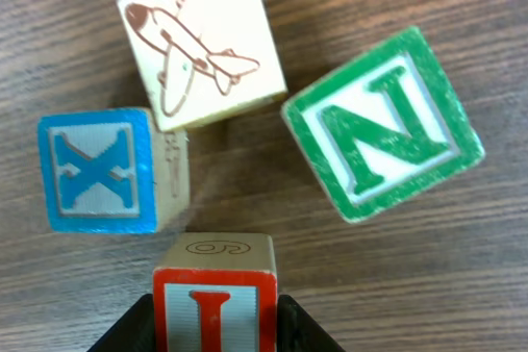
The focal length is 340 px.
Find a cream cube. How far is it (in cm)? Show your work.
Pixel: (199, 57)
Edge pixels: (139, 68), (269, 32)
Size in pixels = sqrt((269 - 139)^2 + (68 - 32)^2) = 135 px
Real size: about 2.9 cm
Distance from the camera = focal length * real size / size in pixels = 340 * 2.9 / 135 = 7.3 cm
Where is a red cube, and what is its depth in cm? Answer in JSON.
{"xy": [214, 312], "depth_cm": 8.1}
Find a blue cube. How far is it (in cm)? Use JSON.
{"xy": [99, 173], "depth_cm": 8.1}
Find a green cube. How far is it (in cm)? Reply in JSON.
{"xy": [382, 125], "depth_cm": 6.7}
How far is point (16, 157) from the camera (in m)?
0.119
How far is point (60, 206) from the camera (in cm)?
8.5
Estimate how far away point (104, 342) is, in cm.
6.6
